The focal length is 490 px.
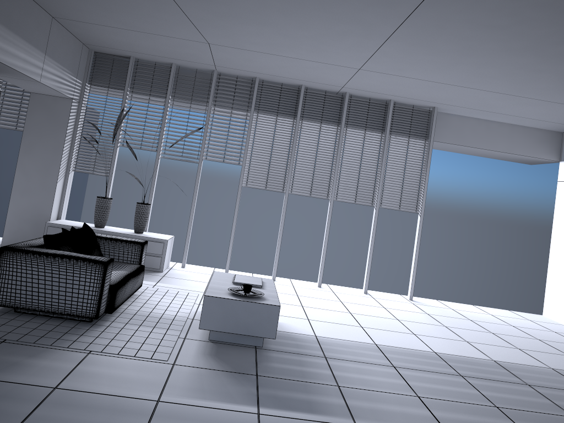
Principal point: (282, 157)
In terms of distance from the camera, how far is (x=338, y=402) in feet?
10.7

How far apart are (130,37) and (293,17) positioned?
2.69 metres

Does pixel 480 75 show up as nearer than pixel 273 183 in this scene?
Yes

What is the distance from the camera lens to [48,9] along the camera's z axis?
18.9 feet

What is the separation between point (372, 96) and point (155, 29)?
3.50m

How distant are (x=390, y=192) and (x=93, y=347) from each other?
5.25 metres

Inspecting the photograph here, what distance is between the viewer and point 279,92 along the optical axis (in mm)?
7894

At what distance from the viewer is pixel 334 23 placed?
15.7 ft

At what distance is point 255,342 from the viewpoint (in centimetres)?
417

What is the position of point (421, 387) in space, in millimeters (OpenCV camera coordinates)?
(1090, 1795, 3789)

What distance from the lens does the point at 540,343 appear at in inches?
232

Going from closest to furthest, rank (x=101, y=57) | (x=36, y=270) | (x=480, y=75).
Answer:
(x=36, y=270), (x=480, y=75), (x=101, y=57)

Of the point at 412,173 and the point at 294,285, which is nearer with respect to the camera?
the point at 294,285

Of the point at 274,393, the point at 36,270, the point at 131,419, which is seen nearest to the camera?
the point at 131,419

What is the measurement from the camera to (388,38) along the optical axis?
4.96 meters

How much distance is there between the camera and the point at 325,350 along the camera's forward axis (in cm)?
434

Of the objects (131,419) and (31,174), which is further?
(31,174)

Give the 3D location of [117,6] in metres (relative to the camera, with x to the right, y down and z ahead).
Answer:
(-1.79, -1.64, 5.28)

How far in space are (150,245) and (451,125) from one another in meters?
5.14

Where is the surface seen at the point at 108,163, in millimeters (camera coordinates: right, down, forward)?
(-2661, 97, 7433)

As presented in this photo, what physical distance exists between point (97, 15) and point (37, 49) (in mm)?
837

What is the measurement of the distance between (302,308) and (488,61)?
11.5ft

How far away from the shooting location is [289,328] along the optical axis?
4.88 metres
